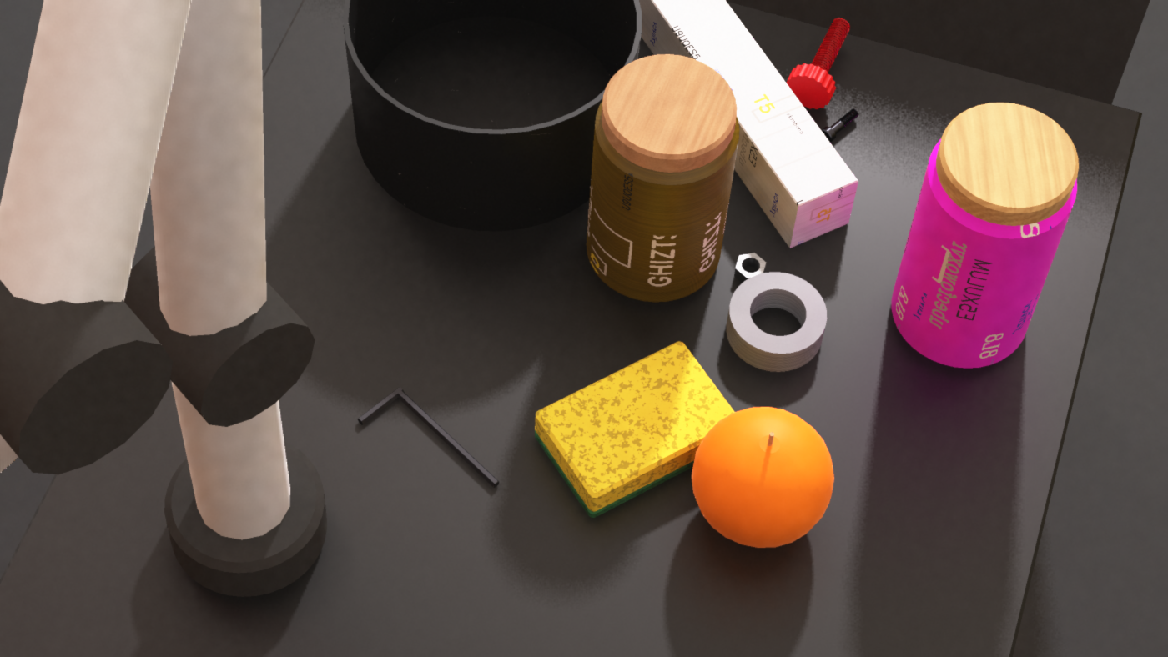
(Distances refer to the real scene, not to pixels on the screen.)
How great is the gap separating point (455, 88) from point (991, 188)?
36.4 centimetres

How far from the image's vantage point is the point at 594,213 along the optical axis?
4.197ft

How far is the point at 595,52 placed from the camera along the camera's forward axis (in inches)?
55.34

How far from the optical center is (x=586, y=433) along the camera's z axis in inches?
48.68

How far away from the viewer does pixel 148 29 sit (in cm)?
77.5

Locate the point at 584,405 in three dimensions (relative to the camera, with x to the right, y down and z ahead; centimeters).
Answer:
(0.0, 4.2, 124.6)

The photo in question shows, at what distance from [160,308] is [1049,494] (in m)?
0.509

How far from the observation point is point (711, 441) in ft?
3.938

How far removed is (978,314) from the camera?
124.7 centimetres

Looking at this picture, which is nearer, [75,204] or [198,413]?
[75,204]

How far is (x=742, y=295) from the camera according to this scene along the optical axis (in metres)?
1.297

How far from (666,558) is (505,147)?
0.243 meters

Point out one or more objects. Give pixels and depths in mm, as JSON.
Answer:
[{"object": "nut", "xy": [748, 262], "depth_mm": 1329}]

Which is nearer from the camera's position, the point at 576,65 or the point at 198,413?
the point at 198,413

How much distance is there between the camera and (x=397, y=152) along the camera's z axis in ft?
4.278

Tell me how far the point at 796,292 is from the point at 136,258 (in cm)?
112.1

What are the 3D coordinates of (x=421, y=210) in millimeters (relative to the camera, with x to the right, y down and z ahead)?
(-95, -69, 1338)

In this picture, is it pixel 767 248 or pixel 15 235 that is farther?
pixel 767 248
